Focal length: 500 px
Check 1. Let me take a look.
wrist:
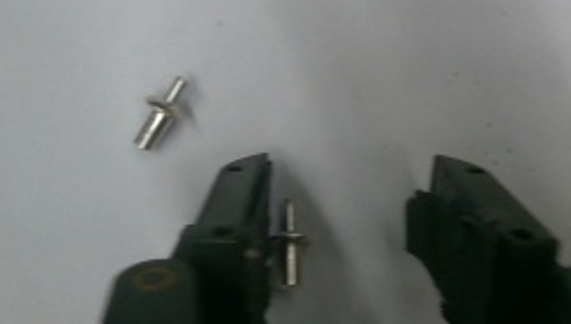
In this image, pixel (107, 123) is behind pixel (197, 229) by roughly 4.3 cm.
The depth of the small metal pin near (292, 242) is 11.0 cm.
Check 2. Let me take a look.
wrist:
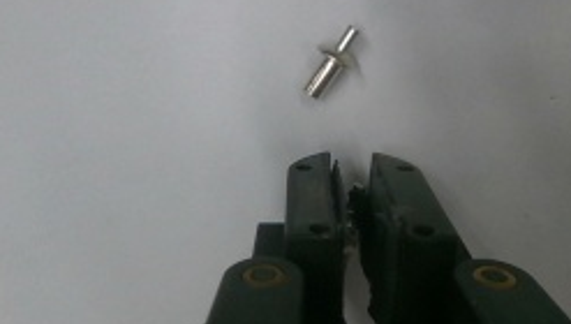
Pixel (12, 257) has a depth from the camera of 12.2 cm.
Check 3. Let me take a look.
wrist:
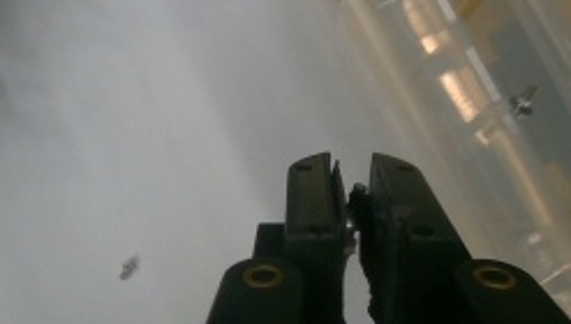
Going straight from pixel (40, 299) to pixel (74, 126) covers 13.0 cm.
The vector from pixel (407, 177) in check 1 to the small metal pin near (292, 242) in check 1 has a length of 3.0 cm.
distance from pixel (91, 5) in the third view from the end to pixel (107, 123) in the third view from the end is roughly 2.7 cm
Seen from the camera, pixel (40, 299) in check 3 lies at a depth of 36.7 cm.
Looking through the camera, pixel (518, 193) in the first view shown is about 11.3 cm away.
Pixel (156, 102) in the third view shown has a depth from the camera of 39.0 cm.
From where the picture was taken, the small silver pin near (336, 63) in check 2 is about 11.1 cm away.
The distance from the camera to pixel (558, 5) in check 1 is 11.5 cm.
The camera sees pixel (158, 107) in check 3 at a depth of 38.9 cm.
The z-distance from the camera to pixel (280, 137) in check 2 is 11.5 cm.
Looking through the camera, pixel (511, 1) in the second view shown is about 10.8 cm away.
